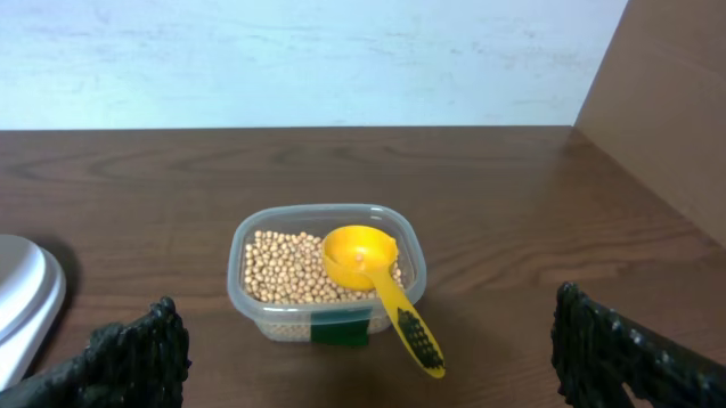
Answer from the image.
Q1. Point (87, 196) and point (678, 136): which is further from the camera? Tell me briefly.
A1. Probably point (678, 136).

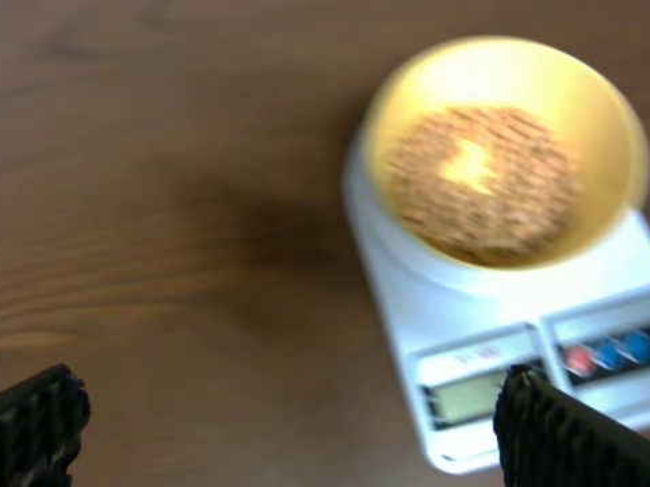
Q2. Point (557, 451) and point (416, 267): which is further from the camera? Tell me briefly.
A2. Probably point (416, 267).

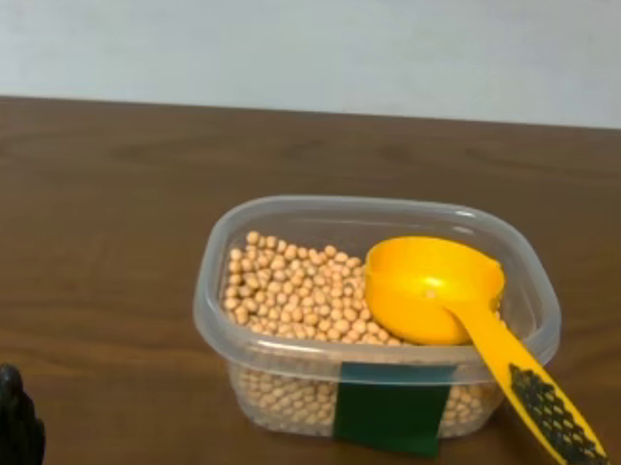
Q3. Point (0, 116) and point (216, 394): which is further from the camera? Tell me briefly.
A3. Probably point (0, 116).

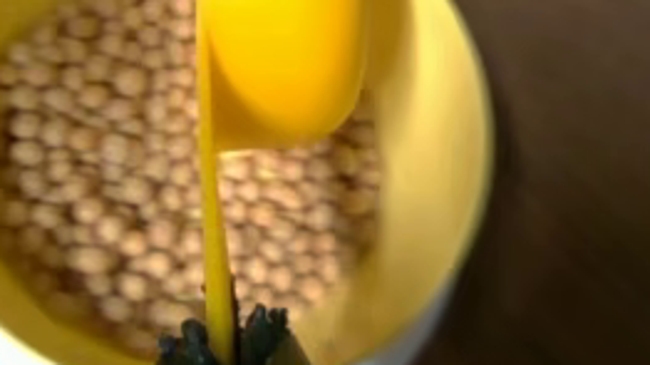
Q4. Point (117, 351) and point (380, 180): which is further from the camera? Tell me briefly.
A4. Probably point (380, 180).

